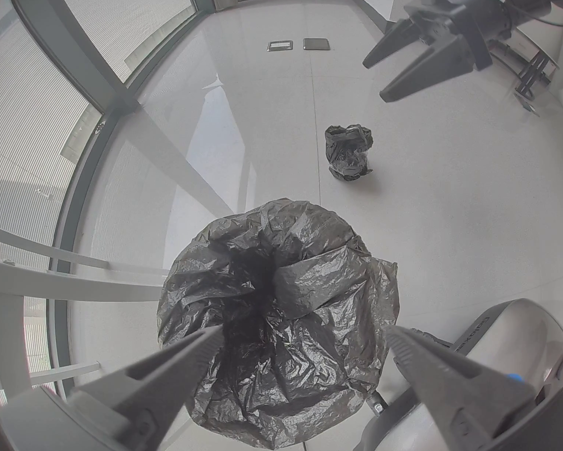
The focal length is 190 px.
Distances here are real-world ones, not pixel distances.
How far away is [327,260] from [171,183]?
53.3 cm

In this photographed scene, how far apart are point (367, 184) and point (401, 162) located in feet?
0.447

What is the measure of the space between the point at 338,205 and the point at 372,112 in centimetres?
35.8

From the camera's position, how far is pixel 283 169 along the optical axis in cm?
48.5

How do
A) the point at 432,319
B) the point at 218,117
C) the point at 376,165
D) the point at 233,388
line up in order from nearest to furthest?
the point at 233,388 < the point at 432,319 < the point at 376,165 < the point at 218,117

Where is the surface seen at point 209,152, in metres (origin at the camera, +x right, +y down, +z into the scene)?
(-0.217, -0.216, 0.537)

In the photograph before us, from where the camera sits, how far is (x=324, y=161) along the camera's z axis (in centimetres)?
47.8

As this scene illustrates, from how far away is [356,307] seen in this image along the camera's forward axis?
146 mm

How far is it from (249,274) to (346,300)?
0.117 metres

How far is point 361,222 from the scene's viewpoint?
1.366ft

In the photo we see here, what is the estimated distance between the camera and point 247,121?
55.8cm

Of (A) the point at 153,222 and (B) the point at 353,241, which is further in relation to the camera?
(A) the point at 153,222

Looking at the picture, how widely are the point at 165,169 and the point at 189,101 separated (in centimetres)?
33.2

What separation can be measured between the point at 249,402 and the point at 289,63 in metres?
0.990

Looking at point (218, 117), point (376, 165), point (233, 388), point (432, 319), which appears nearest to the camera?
point (233, 388)

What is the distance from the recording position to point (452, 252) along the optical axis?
36.0cm

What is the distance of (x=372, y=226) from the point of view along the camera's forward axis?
0.410m

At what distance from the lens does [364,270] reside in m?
0.154

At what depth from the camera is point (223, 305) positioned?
19.5 cm

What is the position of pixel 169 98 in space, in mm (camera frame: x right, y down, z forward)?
(-487, -548, 677)

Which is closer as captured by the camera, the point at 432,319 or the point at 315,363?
the point at 315,363

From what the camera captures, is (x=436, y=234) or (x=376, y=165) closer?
(x=436, y=234)

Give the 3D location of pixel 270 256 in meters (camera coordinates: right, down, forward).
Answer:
(-0.012, 0.035, 0.216)
